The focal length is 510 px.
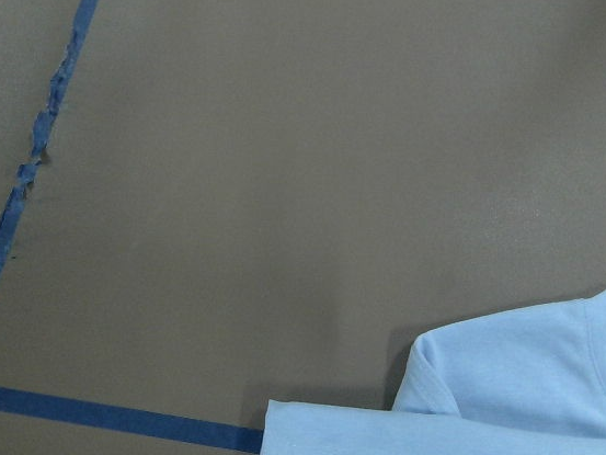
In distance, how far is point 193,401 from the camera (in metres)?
0.236

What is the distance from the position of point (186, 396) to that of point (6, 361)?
0.086m

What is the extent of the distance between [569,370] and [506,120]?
13.9 centimetres

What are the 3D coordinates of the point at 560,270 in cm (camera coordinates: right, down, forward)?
(13.4, 2.2, 26.4)

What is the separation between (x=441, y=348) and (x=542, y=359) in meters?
0.050

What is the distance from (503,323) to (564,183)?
9.0cm

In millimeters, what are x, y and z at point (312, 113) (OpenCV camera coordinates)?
(6, -64, 286)

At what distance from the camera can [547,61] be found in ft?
1.002

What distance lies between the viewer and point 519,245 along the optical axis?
26.8 cm

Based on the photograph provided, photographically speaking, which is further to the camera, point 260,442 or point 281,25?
point 281,25

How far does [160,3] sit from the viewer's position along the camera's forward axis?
305mm

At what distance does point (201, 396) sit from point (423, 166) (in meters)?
0.165

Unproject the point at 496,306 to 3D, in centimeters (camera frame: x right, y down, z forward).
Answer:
(9.8, 4.0, 25.7)

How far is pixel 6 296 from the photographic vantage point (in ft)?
0.808

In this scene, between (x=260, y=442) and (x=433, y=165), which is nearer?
(x=260, y=442)

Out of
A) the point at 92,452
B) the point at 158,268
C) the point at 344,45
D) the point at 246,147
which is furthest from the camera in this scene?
the point at 344,45

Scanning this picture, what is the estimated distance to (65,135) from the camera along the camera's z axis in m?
0.275

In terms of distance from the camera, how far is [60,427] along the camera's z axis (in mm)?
230

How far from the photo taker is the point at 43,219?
0.851 feet

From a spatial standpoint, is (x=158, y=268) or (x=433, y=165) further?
(x=433, y=165)

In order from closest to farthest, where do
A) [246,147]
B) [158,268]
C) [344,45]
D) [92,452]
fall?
[92,452], [158,268], [246,147], [344,45]

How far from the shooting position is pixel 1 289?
0.812 ft

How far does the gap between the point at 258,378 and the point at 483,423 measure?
0.105 meters
